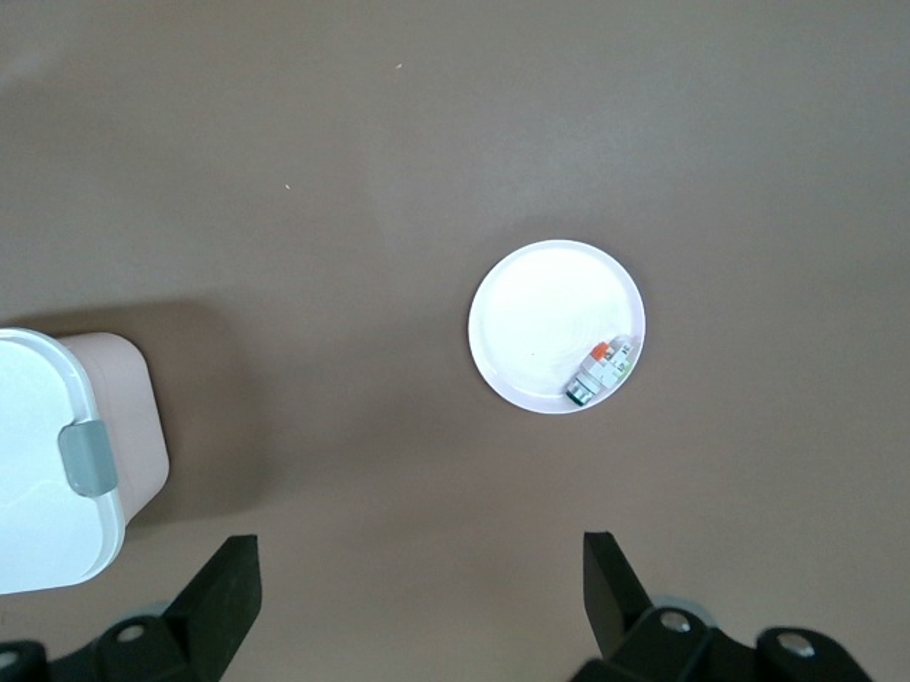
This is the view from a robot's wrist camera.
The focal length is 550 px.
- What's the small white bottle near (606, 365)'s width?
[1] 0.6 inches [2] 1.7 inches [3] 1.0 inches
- 2
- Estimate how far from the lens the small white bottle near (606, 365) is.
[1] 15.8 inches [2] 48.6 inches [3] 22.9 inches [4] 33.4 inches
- 3
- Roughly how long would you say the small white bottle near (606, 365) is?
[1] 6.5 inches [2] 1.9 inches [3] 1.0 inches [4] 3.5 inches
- 4
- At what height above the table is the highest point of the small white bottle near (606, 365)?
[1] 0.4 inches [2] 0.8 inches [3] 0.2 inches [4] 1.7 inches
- 2
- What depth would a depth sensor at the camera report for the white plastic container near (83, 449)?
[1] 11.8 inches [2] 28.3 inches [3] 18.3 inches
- 3
